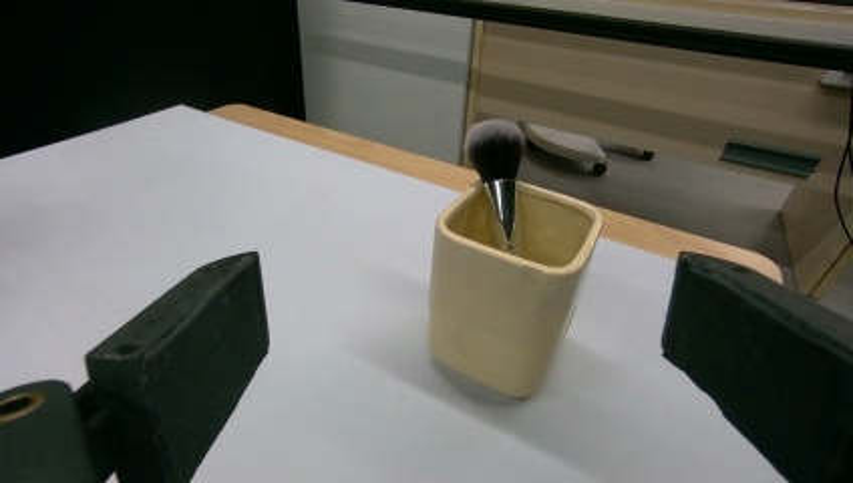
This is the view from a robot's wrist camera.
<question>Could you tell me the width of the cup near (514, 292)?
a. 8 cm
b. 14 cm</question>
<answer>a. 8 cm</answer>
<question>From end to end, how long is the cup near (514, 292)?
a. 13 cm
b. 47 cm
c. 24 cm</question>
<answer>a. 13 cm</answer>
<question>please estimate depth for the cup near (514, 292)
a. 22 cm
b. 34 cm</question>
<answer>a. 22 cm</answer>
